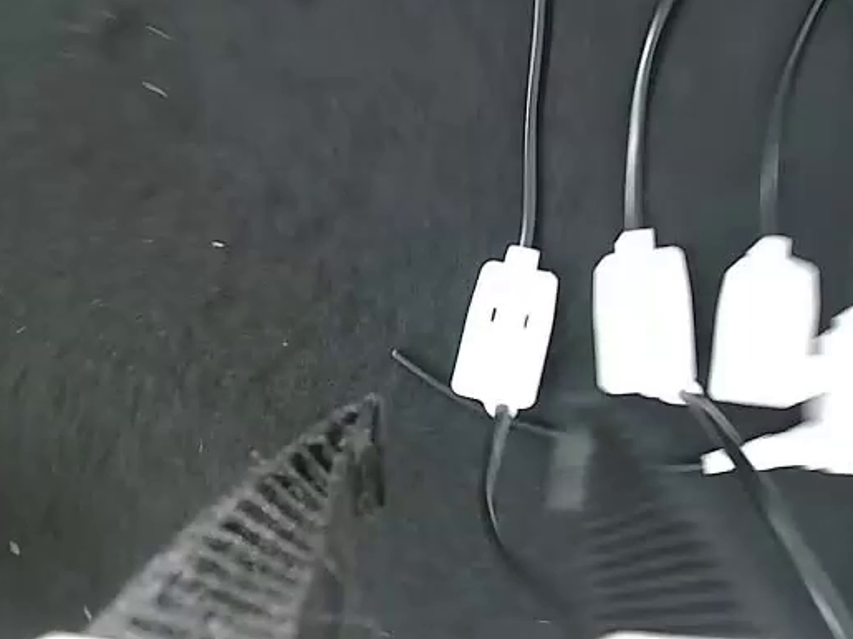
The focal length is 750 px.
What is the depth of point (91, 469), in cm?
28.7
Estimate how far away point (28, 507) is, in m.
0.288
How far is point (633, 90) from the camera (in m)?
0.272
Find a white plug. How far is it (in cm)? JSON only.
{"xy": [643, 295], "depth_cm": 27.3}
